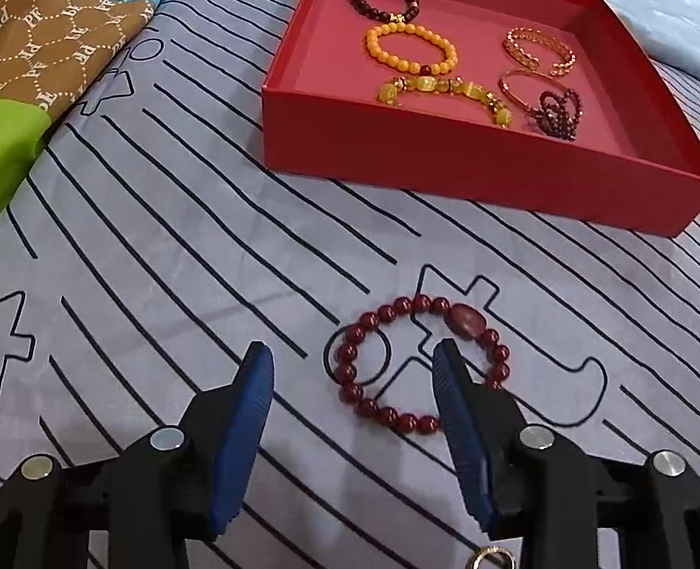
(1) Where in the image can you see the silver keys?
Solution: Not in the image
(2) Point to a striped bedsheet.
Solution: x=200, y=284
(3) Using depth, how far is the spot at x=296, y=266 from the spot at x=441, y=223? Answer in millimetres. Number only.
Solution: 70
